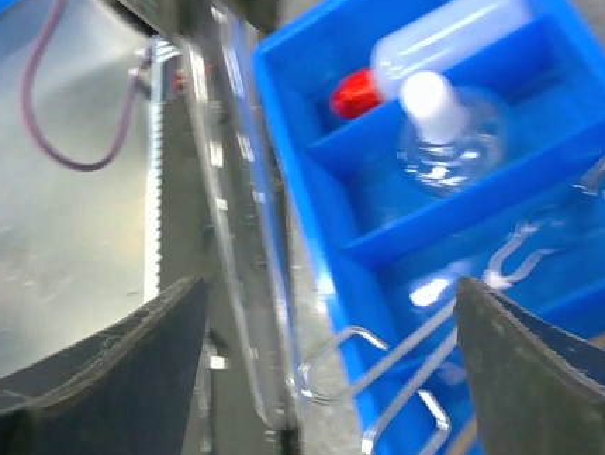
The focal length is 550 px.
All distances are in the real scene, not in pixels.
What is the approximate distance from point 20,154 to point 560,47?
0.609m

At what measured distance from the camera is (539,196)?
0.347 m

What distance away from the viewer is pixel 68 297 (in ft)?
1.826

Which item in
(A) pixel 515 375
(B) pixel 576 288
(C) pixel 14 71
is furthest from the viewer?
(C) pixel 14 71

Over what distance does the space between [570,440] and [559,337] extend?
0.077 feet

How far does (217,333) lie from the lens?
0.453 metres

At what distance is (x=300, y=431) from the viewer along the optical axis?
1.311ft

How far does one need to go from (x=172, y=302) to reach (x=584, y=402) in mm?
86

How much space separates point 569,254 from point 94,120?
0.514 m

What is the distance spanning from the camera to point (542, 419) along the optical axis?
8.7 cm

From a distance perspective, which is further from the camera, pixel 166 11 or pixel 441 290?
pixel 441 290

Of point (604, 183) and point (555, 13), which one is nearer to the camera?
point (555, 13)

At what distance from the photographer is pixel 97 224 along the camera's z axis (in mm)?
569

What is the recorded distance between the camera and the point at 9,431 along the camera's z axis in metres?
0.063

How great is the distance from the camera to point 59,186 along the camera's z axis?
620 mm

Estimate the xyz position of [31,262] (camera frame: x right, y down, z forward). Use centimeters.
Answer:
(-28.6, 3.7, 60.0)

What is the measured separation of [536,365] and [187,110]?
50.8 cm

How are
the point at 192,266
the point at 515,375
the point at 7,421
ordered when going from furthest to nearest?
the point at 192,266 > the point at 515,375 > the point at 7,421

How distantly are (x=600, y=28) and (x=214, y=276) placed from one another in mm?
352

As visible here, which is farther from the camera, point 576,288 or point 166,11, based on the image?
point 576,288

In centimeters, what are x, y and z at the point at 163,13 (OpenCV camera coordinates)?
(-2.8, -4.3, 11.1)

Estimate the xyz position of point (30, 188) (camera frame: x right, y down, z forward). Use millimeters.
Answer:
(-310, -45, 645)

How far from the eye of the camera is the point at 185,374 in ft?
0.429
